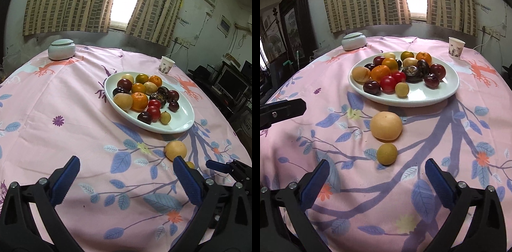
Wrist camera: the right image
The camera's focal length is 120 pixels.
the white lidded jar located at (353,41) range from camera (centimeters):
48.7
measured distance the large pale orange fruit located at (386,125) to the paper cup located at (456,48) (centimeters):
45.3
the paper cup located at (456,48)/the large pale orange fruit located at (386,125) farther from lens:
paper cup
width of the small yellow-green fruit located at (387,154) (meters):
0.026
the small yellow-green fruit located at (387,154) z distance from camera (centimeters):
13.8
